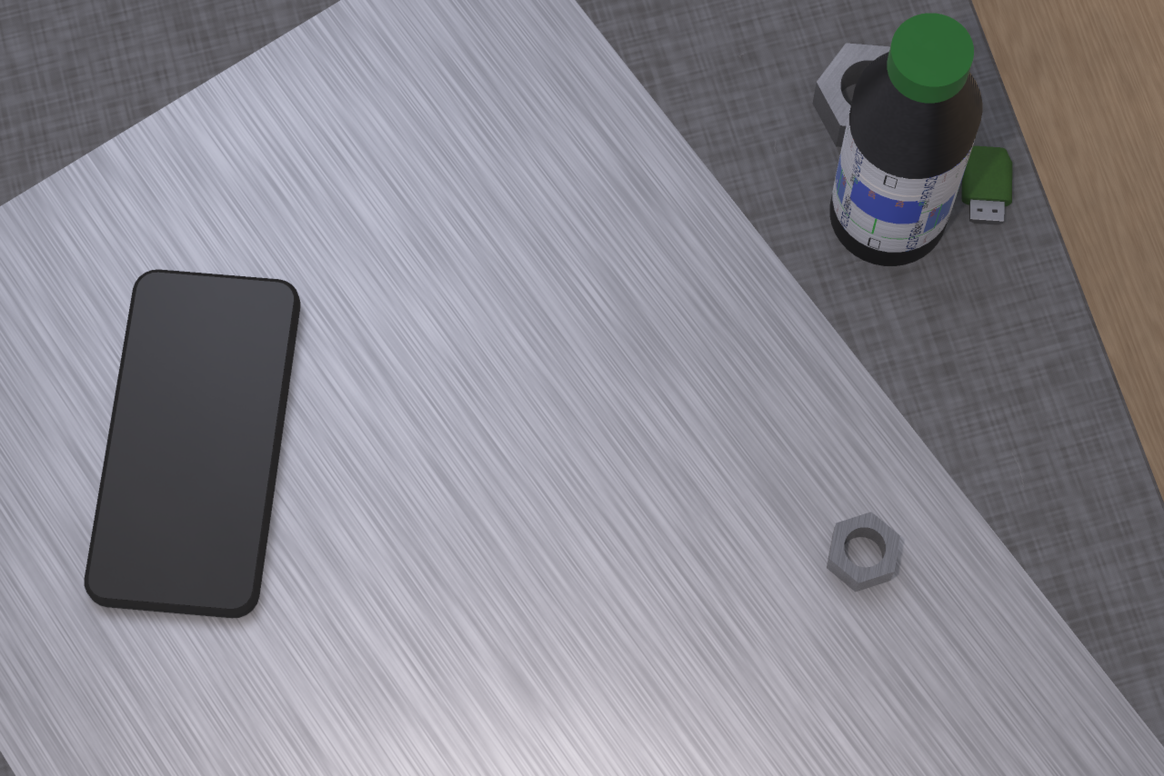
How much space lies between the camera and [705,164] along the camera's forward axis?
1.014 metres

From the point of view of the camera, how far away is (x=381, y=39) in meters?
1.035

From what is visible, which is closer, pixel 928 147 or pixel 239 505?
pixel 928 147

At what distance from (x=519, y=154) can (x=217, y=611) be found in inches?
9.12

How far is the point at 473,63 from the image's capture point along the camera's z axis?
1.031 meters

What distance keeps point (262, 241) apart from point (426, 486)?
0.128 m

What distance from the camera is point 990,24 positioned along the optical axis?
1928 mm

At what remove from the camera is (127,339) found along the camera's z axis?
38.59 inches

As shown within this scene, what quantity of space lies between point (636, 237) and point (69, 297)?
235 millimetres

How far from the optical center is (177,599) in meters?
0.943

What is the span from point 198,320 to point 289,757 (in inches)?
7.22

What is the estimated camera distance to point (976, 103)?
0.903 meters

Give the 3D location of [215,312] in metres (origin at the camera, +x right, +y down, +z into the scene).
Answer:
(-0.150, -0.031, 0.984)

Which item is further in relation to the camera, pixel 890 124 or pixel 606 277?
pixel 606 277

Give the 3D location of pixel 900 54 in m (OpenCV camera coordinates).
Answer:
(0.115, -0.121, 0.871)

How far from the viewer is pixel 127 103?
3.367 ft
